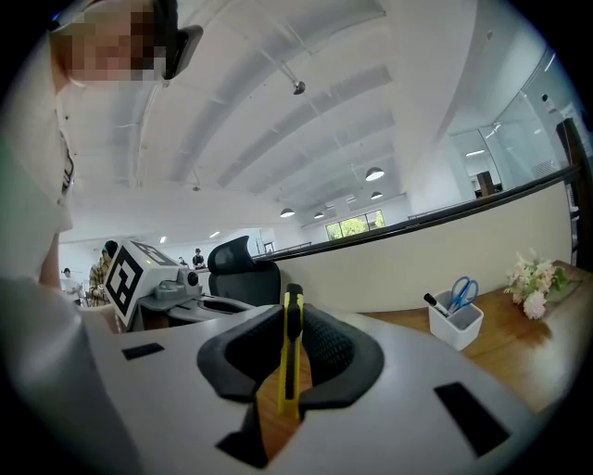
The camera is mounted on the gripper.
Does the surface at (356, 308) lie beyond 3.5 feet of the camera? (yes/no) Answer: No.
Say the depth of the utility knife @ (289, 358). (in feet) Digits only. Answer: 0.3
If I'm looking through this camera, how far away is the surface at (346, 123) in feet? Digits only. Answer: 9.1
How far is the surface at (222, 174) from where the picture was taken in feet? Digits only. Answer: 12.2
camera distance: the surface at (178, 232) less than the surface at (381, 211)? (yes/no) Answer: Yes.
